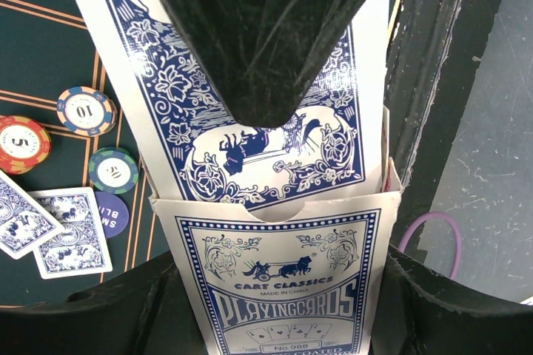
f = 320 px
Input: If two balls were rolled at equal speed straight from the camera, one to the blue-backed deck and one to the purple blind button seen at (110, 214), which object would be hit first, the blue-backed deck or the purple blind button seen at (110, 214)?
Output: the blue-backed deck
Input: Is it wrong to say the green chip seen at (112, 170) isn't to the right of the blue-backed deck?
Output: no
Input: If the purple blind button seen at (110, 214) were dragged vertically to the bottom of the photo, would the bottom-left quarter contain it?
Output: yes
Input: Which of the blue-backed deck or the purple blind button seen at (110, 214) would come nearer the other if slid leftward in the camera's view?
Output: the blue-backed deck
